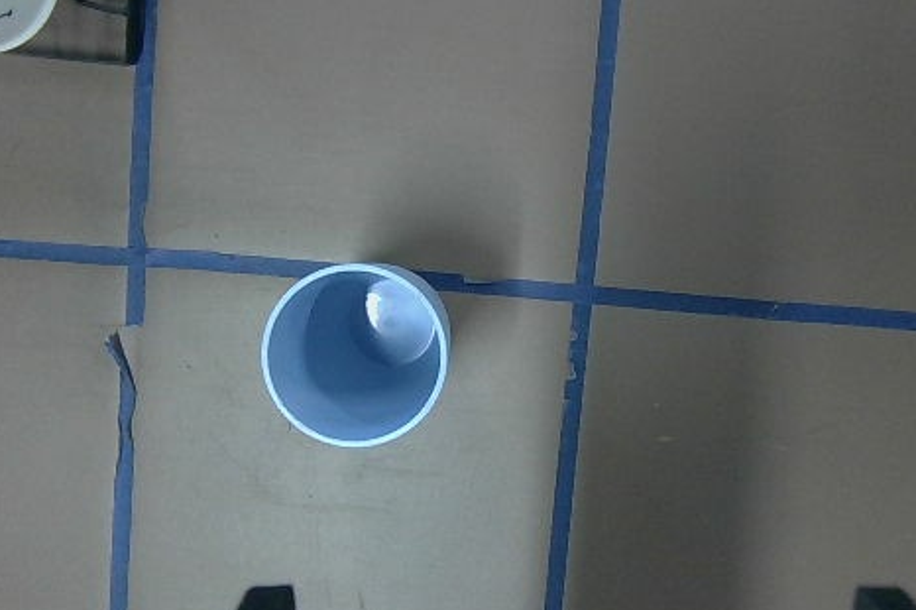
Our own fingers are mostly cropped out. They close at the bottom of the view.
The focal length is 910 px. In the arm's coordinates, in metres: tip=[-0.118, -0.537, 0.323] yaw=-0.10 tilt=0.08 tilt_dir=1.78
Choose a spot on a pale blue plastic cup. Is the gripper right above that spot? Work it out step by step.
Pale blue plastic cup: at (358, 337)
Going straight down, the gripper lands at: (540, 365)
Error right in the image: about -0.096 m
Error up in the image: about 0.016 m
Image right, in the arm's axes = (cos(yaw), sin(yaw)) = (cos(-0.10), sin(-0.10)) = (0.995, -0.100)
Image up, in the arm's axes = (-sin(yaw), cos(yaw)) = (0.100, 0.995)
Move = error right * image right + error up * image up = -0.096 * (0.995, -0.100) + 0.016 * (0.100, 0.995) = (-0.094, 0.026) m
New position = tip + move = (-0.118, -0.537) + (-0.094, 0.026) = (-0.212, -0.511) m
Distance to move = sqrt((-0.094)^2 + 0.026^2) = 0.098 m
Lined up (within 0.02 m)? 0.098 >= 0.02, so no
